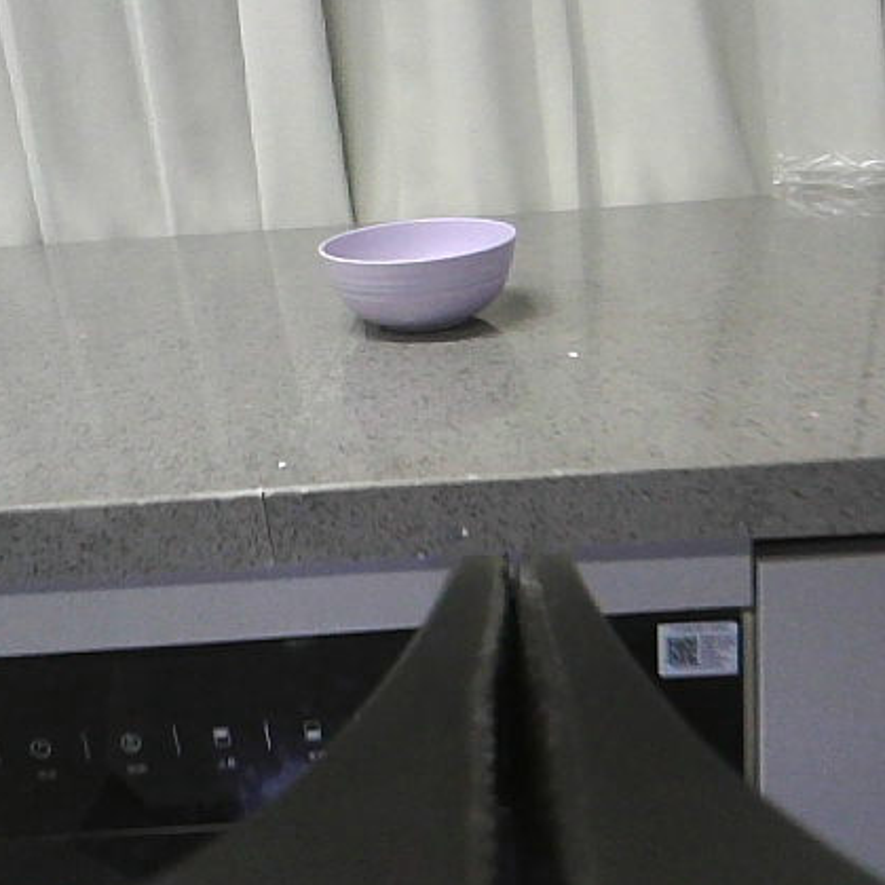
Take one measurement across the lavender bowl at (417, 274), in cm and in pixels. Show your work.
Real span: about 11.5 cm
Edge pixels: (330, 274), (507, 274)
Span in pixels = 507 - 330 = 177 px
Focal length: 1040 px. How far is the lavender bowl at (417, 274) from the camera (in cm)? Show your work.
Depth = focal length * real span / span in pixels = 1040 * 11.5 / 177 = 67.6 cm
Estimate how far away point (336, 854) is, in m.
0.063
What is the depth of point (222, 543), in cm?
48.9
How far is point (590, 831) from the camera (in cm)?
6.7
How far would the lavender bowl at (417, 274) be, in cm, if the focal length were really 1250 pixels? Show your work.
Depth = focal length * real span / span in pixels = 1250 * 11.5 / 177 = 81.2 cm
